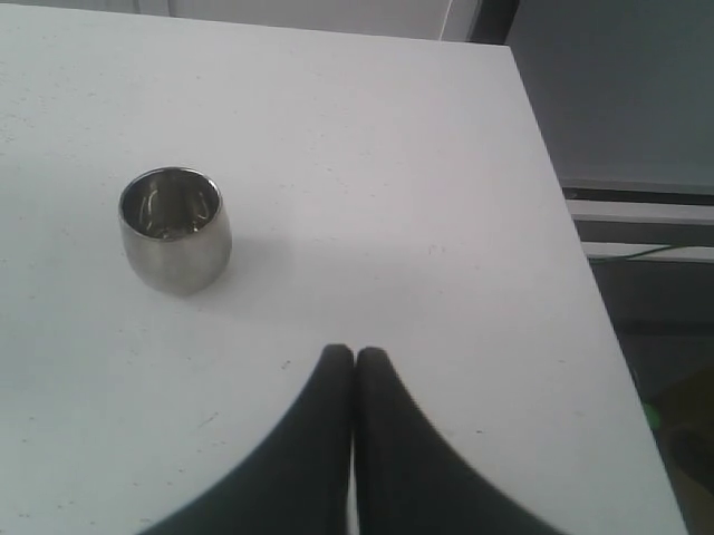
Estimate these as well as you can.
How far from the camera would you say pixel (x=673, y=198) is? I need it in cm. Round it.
about 140 cm

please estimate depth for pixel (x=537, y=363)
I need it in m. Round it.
about 0.42 m

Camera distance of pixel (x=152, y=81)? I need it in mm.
about 569 mm

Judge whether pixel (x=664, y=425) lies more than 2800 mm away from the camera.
no

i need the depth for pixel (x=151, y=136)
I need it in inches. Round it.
about 21 in

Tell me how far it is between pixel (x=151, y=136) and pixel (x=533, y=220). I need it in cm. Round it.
about 37 cm

